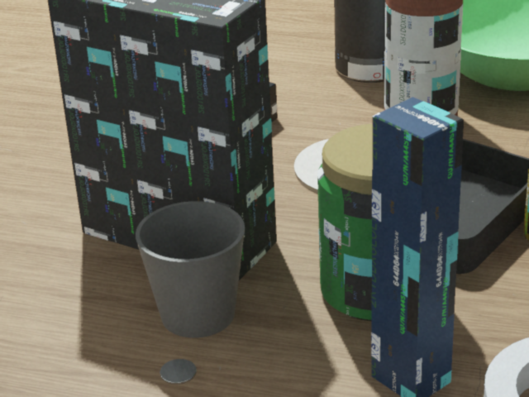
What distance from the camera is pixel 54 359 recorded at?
85.5 centimetres

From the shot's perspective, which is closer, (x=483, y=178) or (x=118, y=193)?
(x=118, y=193)

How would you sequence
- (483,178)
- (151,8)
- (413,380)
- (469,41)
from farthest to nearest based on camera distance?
(469,41)
(483,178)
(151,8)
(413,380)

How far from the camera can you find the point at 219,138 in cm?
86.4

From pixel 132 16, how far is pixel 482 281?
33.1 cm

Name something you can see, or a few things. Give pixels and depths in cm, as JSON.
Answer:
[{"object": "box", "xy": [414, 245], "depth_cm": 73.0}, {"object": "coin", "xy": [178, 371], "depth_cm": 83.4}]

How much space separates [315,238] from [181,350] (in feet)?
0.560

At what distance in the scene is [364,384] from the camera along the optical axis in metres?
0.817

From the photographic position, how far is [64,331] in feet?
2.894

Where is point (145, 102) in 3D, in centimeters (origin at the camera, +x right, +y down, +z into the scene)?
(-8.8, -7.2, 88.3)

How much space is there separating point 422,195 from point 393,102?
1.330ft

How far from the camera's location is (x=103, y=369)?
0.843 metres

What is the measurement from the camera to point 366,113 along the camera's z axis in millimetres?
1151

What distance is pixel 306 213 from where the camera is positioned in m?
1.004

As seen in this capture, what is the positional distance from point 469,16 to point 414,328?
57.5cm

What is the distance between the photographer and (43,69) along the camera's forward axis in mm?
1269

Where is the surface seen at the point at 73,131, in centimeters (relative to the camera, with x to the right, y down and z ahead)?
(-15.1, -5.3, 93.9)

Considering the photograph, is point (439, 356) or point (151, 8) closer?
point (439, 356)
